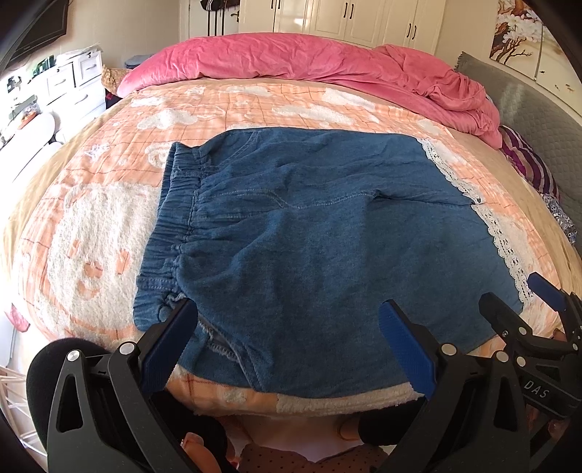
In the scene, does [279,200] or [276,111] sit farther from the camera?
[276,111]

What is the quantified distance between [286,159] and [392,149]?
0.703 ft

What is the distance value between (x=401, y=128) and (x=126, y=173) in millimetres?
584

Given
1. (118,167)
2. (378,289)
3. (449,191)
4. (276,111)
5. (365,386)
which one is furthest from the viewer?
(276,111)

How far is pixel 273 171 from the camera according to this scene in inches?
9.24

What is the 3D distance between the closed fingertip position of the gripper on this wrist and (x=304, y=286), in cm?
4.1

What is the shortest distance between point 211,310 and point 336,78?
86.3cm

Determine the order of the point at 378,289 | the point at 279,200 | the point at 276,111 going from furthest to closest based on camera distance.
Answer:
1. the point at 276,111
2. the point at 279,200
3. the point at 378,289

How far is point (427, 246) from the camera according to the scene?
209mm

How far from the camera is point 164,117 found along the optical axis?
361 mm

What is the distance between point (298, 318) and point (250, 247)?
2.58 inches

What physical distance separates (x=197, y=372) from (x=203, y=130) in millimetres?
356

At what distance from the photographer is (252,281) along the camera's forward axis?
6.18 inches

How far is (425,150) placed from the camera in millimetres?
380

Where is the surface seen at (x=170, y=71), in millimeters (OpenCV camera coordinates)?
(-441, -629, 567)

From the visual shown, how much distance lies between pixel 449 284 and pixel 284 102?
1.606 ft

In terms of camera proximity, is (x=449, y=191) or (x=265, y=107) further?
(x=265, y=107)

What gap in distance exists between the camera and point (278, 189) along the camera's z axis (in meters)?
0.227

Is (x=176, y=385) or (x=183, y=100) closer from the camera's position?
(x=176, y=385)

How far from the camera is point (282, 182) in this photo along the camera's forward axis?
23.2 centimetres

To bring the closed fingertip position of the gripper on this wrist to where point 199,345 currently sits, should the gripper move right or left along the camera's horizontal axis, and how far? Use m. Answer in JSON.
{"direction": "left", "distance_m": 0.058}

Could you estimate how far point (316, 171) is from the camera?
0.264 m

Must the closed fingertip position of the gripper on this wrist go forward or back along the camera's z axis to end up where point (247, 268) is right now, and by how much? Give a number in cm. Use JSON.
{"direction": "forward", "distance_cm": 3.1}

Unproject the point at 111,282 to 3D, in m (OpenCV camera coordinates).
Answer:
(-0.166, 0.039, 0.158)

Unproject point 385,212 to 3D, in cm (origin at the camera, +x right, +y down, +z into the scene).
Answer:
(10.5, -3.0, 22.7)

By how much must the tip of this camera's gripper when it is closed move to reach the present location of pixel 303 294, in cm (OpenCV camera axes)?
(1.2, 0.7, 3.5)

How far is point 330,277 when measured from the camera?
0.176 m
